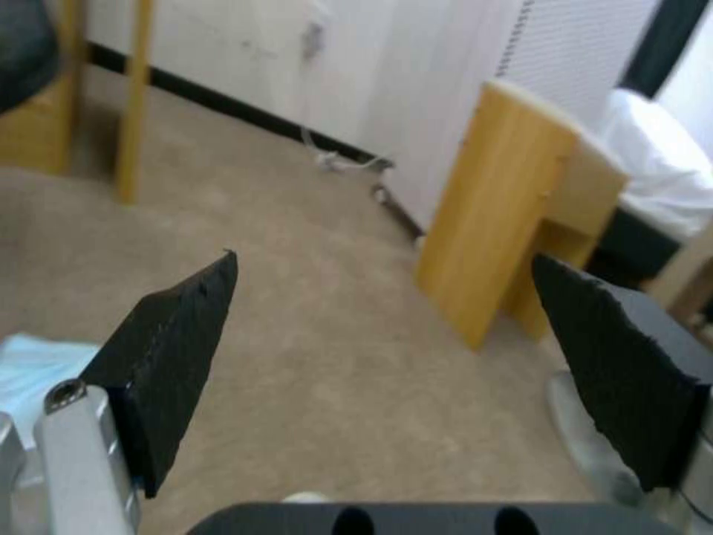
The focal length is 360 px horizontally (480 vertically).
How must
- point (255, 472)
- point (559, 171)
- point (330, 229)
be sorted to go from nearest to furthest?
point (255, 472)
point (559, 171)
point (330, 229)

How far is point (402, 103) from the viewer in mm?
1661

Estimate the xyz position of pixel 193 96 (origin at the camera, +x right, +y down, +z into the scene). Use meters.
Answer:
(-0.567, -0.439, 1.240)

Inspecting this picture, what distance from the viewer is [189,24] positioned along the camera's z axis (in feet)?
3.85

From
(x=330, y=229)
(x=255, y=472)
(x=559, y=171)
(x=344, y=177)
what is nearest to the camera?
(x=255, y=472)

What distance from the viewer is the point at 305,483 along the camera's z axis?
0.42 meters

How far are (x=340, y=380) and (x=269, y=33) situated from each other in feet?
3.58

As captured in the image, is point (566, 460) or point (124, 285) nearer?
point (124, 285)

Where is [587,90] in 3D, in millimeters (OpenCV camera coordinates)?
(723, -415, 1125)

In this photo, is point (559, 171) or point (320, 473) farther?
point (559, 171)

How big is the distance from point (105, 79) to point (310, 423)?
1001 millimetres

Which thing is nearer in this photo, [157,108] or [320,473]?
[320,473]

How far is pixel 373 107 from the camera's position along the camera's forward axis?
160.4 cm

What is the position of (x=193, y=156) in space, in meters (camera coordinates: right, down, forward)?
(-0.419, -0.210, 0.917)

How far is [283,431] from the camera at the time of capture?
17.82 inches

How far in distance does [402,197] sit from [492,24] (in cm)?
47.7

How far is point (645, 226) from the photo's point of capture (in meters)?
1.70

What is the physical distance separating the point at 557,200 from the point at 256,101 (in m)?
1.08

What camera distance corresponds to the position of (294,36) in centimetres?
133.1

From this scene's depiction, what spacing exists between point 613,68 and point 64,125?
1.44 meters

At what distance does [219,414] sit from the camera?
1.412 feet

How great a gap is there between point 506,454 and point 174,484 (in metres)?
0.55

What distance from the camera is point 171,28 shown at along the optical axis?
115.6 cm
